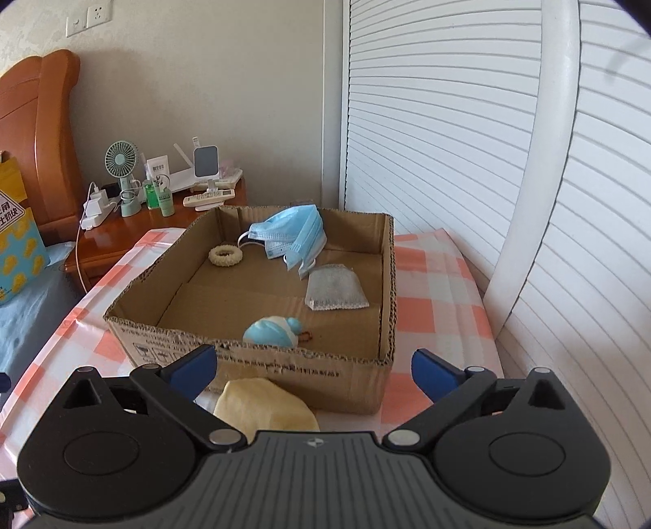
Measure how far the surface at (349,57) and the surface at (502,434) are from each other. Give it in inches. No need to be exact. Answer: ~39 in
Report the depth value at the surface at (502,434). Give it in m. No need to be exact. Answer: Depth: 0.05 m.
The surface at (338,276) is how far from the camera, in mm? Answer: It's about 346 mm away.
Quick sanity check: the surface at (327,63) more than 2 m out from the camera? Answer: no
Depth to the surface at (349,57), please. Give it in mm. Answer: The camera is 731 mm from the surface at (349,57).
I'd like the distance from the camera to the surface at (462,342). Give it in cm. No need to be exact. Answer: 30 cm from the camera.
